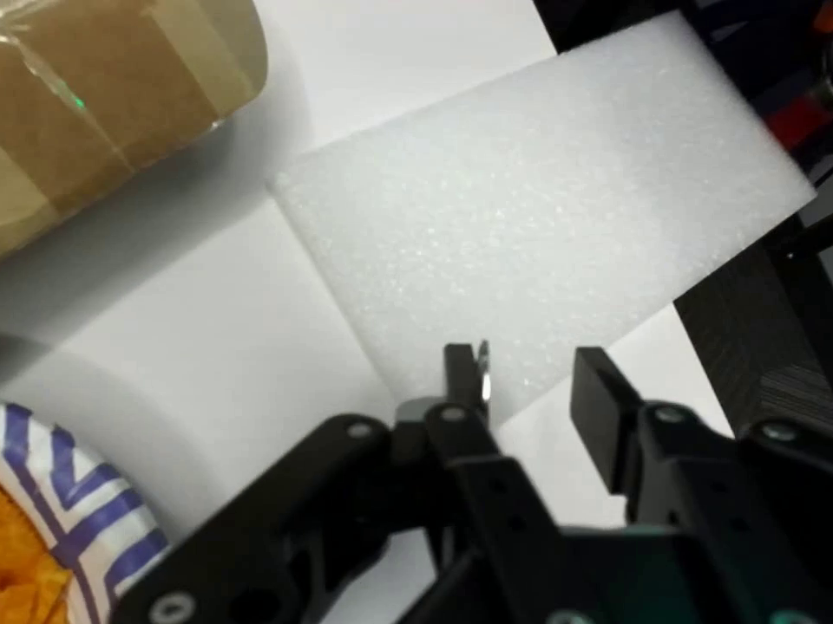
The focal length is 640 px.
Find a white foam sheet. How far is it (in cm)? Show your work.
Pixel: (511, 219)
Edges: (471, 90), (628, 329)
Size in pixels = sqrt((628 - 471)**2 + (329 - 90)**2) = 286 px
Real size ~ 11.6 cm
Distance = focal length * real size / size in pixels = 640 * 11.6 / 286 = 26.0 cm
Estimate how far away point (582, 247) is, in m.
0.25
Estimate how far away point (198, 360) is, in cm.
19.5
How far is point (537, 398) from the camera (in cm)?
22.1
